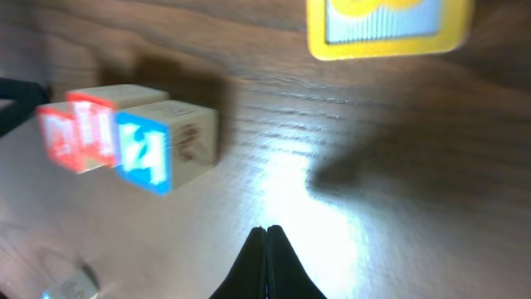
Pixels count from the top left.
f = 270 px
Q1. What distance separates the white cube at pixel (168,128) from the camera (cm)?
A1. 9.5

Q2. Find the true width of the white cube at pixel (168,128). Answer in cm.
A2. 3.9

